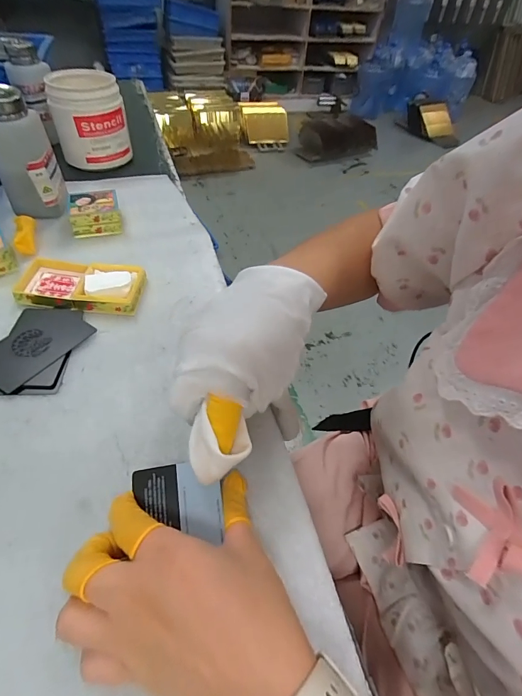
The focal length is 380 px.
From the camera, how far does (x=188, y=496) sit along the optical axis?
233 millimetres

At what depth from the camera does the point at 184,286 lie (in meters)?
0.385

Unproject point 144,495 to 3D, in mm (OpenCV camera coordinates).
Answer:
(-71, 90, 231)

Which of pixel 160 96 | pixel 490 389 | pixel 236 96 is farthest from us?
pixel 236 96

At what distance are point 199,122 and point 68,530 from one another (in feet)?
8.421

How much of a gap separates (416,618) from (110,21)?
9.228 ft

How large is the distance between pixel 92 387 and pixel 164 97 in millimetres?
2474

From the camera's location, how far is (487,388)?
200mm

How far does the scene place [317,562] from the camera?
0.770 feet

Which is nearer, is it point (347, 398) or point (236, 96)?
point (347, 398)

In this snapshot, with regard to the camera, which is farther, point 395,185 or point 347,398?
point 395,185

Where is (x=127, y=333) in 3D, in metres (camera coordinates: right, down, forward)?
(-0.120, -0.013, 0.340)

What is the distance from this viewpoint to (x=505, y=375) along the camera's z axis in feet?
0.639

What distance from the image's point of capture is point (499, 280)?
0.221 metres

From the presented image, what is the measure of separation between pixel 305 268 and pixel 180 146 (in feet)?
7.507

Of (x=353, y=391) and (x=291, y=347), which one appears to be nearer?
(x=291, y=347)

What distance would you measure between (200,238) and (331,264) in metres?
0.186

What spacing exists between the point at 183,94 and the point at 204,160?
57.8 centimetres

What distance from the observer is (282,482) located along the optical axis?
264 mm

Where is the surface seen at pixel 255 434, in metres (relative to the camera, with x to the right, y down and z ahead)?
(-0.004, 0.063, 0.276)

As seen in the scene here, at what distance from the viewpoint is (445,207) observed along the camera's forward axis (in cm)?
25.3

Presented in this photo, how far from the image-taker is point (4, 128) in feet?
1.243

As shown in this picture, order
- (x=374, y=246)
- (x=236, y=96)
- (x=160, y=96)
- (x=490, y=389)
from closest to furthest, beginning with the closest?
(x=490, y=389), (x=374, y=246), (x=160, y=96), (x=236, y=96)
